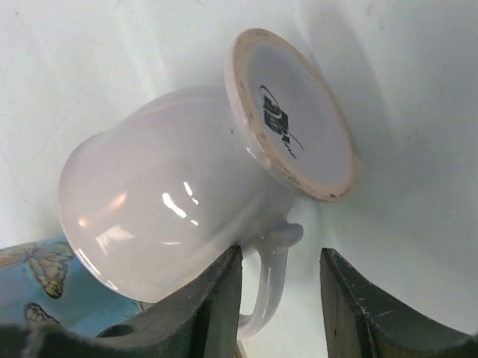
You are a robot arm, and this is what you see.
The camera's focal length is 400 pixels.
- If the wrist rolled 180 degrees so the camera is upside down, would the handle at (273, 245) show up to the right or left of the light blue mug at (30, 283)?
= left
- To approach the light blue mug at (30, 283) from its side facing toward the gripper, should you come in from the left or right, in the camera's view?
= right
